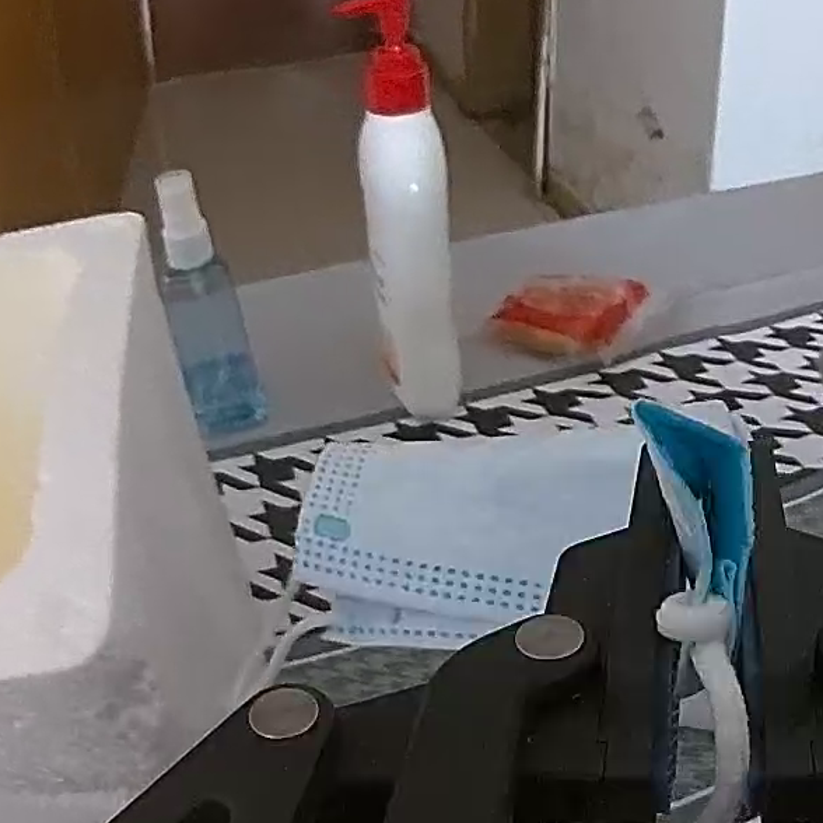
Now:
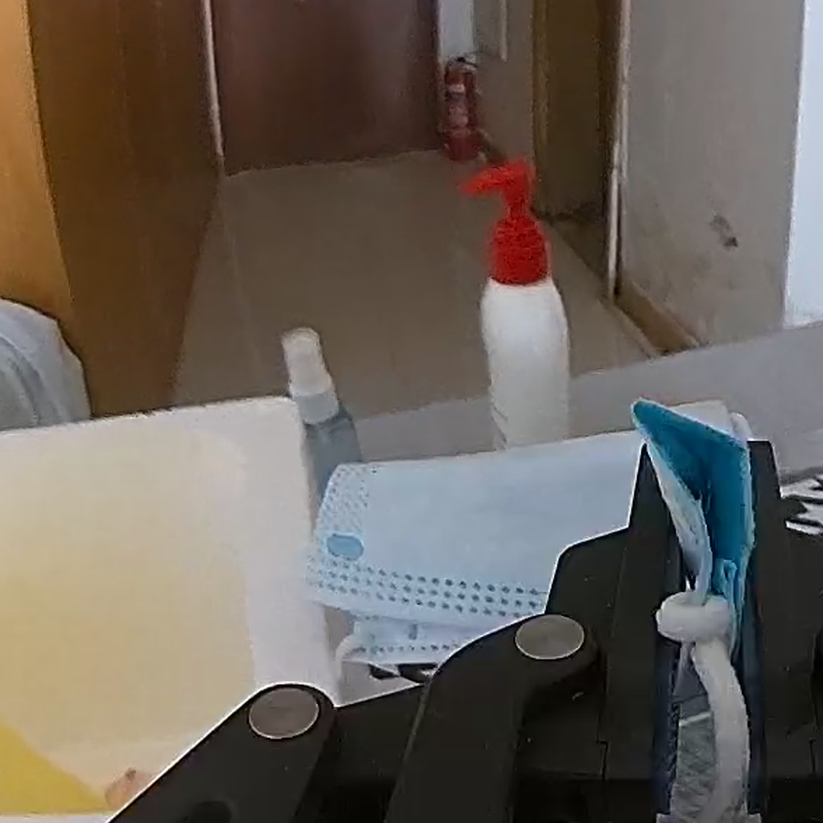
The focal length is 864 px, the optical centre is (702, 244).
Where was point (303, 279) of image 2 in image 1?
[227, 181]
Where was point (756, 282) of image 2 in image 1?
[681, 172]
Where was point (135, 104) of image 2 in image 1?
[61, 8]
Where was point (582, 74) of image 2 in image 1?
out of view
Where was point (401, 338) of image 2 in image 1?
[327, 237]
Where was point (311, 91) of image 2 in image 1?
out of view
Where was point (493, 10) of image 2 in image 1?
out of view
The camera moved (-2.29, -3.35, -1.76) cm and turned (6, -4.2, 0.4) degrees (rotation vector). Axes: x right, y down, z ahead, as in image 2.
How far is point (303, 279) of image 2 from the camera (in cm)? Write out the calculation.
Match in image 1: (227, 181)
Lens distortion: too large to triangulate
Depth by eye ≈ 246.2 cm
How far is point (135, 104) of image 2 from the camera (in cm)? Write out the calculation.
Match in image 1: (61, 8)
Lens distortion: too large to triangulate
Depth by eye ≈ 174.0 cm
